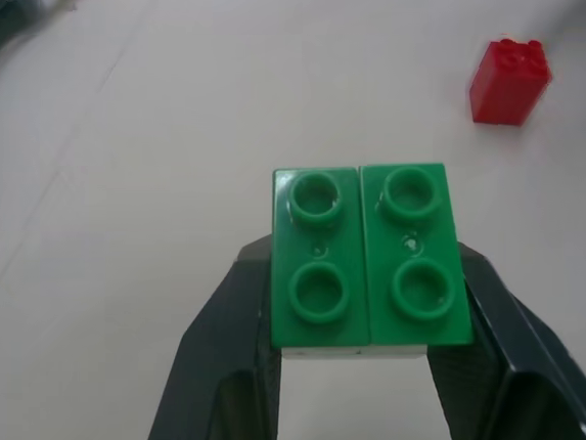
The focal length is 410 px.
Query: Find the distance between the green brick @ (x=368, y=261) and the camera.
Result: Approx. 6.8 cm.
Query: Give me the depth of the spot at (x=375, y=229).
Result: Approx. 7.1 cm.
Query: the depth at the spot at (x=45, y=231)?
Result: Approx. 20.8 cm.
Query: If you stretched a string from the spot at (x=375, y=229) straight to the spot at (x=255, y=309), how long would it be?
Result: Approx. 2.5 cm.
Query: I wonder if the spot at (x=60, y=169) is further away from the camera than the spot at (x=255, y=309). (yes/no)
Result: Yes.
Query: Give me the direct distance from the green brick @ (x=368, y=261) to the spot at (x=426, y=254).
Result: Approx. 1.0 cm.
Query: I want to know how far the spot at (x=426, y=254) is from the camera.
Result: Approx. 6.9 cm.
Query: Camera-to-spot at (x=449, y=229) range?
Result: Approx. 7.1 cm.
